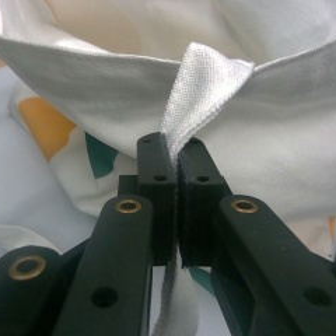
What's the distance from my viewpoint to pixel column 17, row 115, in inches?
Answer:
13.3
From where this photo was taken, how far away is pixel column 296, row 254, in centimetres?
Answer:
6.2
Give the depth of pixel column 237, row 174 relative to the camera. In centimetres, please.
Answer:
15.3
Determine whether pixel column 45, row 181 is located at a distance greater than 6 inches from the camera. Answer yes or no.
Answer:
Yes.
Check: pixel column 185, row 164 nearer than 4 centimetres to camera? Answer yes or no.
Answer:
No.
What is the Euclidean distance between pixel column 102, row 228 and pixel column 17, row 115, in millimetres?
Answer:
322
